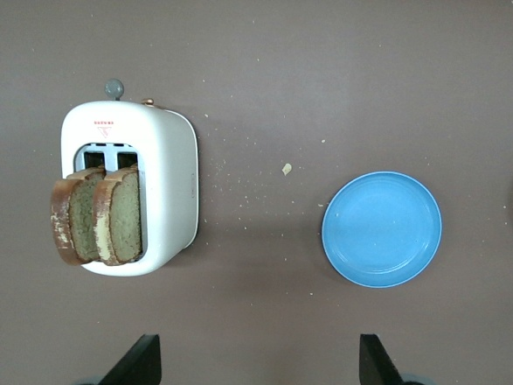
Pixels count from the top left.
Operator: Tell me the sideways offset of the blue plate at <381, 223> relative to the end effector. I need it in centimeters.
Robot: 17.7 cm to the right
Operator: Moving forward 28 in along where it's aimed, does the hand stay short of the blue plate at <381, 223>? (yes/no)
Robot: No
